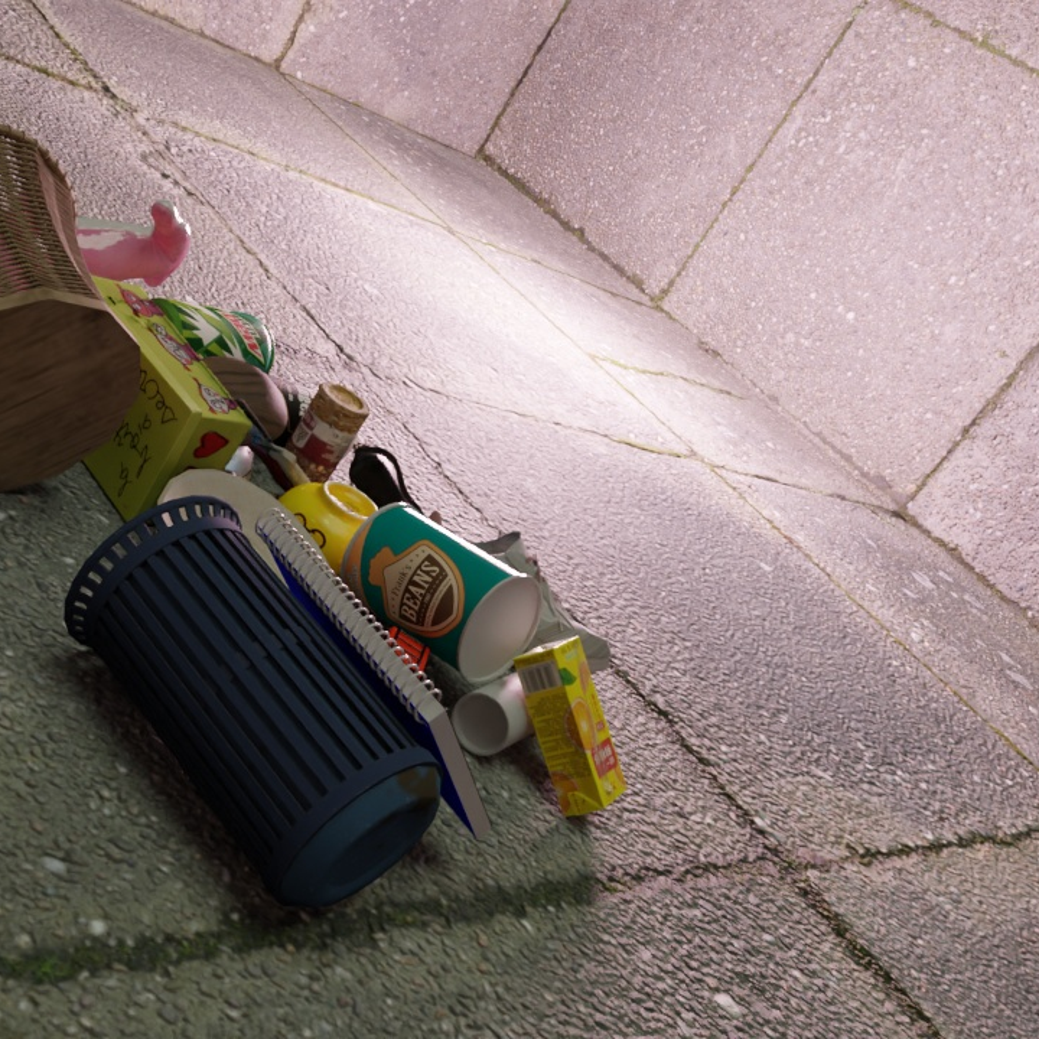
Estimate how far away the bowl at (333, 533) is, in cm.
119.6
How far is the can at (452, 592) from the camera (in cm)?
112.3
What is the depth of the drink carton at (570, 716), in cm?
107.7
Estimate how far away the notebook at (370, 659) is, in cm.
90.9
